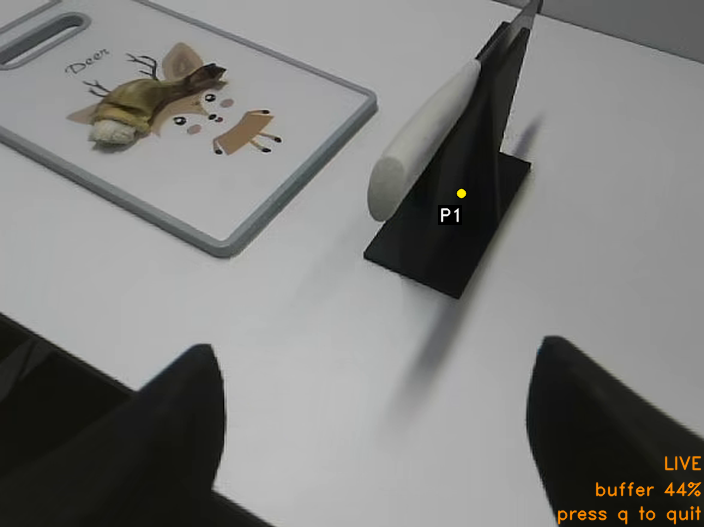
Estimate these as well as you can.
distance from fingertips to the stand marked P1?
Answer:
12.2 inches
